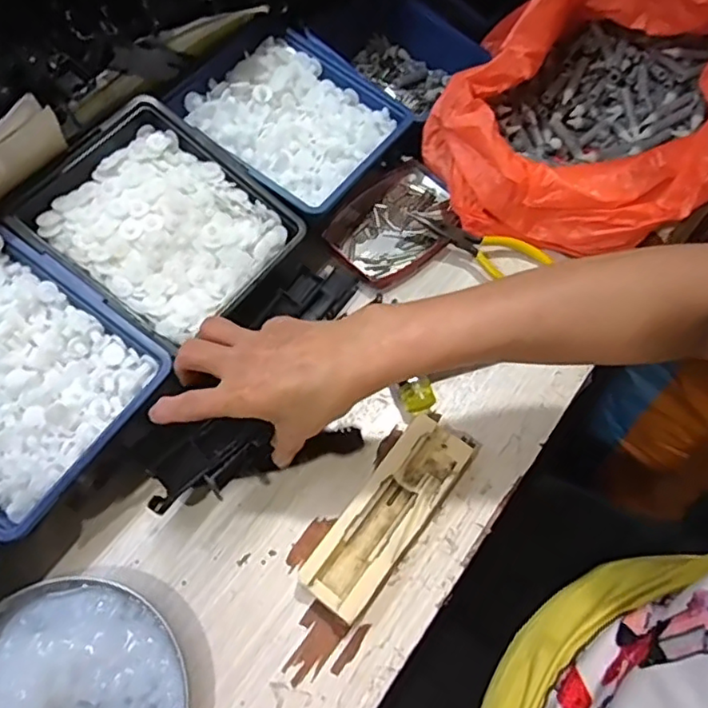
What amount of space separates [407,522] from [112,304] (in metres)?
0.240

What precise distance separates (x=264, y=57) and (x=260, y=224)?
16.3 centimetres

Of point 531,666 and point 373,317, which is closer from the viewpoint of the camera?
point 373,317

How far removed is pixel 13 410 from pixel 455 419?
0.297 metres

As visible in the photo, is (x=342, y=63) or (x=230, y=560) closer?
(x=230, y=560)

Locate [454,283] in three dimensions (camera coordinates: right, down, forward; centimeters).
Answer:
(8.3, -5.9, 51.0)

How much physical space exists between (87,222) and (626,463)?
0.769 meters

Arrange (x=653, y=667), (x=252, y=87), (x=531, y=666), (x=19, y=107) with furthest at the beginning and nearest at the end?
1. (x=252, y=87)
2. (x=531, y=666)
3. (x=19, y=107)
4. (x=653, y=667)

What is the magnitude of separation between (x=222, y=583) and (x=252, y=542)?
0.031 m

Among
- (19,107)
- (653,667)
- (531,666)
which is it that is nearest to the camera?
(653,667)

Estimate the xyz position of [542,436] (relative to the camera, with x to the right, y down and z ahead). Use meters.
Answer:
(0.137, 0.060, 0.454)

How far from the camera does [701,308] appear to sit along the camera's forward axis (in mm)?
315

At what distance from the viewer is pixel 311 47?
0.517 metres

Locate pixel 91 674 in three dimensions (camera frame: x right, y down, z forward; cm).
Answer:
(-15.1, 18.4, 35.3)

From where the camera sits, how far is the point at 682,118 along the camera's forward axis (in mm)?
543

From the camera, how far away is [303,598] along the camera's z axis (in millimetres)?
394

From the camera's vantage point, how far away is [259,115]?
1.621 feet

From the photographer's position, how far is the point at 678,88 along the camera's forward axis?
55.0 cm

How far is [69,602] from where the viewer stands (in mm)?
368

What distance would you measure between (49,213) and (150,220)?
70mm

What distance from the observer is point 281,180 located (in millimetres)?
487

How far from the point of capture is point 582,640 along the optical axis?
414 mm
